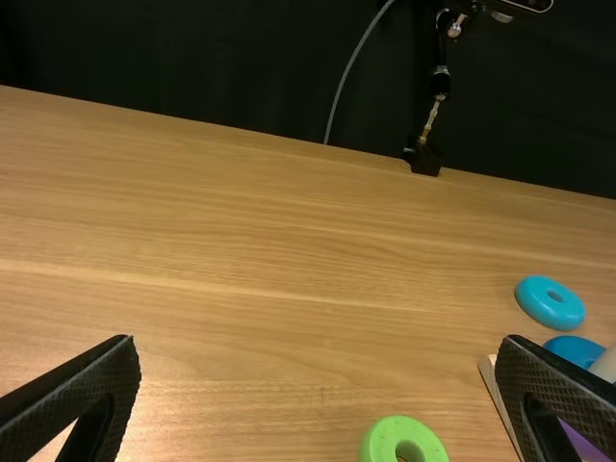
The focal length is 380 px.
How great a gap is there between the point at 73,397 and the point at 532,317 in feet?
1.31

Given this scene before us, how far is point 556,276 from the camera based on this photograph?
0.44 metres

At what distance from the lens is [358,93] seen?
25.80 inches

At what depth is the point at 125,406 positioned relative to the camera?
0.247ft

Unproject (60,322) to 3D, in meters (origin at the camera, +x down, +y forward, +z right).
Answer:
(0.063, 0.249, -0.168)

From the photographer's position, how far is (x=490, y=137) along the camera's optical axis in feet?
2.37

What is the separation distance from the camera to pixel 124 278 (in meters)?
0.29

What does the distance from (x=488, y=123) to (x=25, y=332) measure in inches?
29.43

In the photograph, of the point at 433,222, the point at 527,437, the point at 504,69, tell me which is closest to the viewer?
the point at 527,437

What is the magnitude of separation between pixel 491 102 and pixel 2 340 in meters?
0.76

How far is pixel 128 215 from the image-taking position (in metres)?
0.36

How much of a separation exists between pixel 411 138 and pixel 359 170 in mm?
144

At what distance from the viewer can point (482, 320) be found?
1.135 ft

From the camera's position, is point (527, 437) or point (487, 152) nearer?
point (527, 437)

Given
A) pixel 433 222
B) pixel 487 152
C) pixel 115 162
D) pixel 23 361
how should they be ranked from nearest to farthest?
1. pixel 23 361
2. pixel 115 162
3. pixel 433 222
4. pixel 487 152

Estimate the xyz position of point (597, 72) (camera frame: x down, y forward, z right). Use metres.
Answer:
(-0.278, 0.662, 0.508)

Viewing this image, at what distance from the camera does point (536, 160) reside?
2.465ft

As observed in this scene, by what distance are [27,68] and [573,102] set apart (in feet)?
3.11

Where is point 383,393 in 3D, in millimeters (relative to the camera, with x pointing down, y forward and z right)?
(114, 261, 50)

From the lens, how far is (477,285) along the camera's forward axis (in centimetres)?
39.0

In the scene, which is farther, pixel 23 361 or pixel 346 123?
pixel 346 123

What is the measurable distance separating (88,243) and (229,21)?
434 mm

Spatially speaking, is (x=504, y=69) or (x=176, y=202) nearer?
(x=176, y=202)
